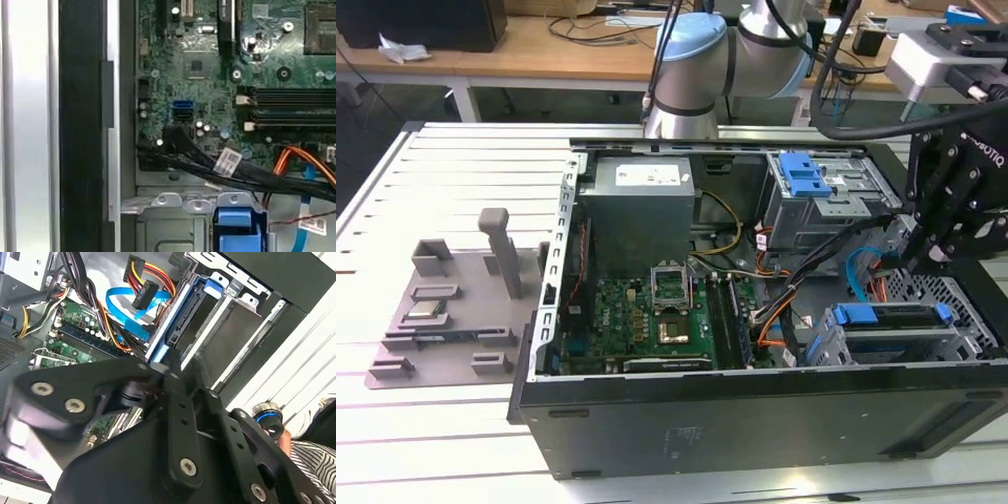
Compared with the thin blue-edged slab at pixel (239,246), is the surface at (125,144) closer to the camera? Return a boolean. -> false
Report the depth value at the surface at (102,175). In cm, please. -> 21.0 cm
How far away does the surface at (296,111) sit from the point where this was shot, in cm? -> 34.5 cm
Tell me the distance from the viewpoint to the surface at (312,128). In cm, please. -> 33.9 cm
Looking at this photo, what's the depth of the surface at (185,229), in cm? -> 37.1 cm
Along the viewing direction, how far away is the surface at (181,80), in cm? -> 36.8 cm
depth of the surface at (262,108)
In cm, please. -> 34.8 cm
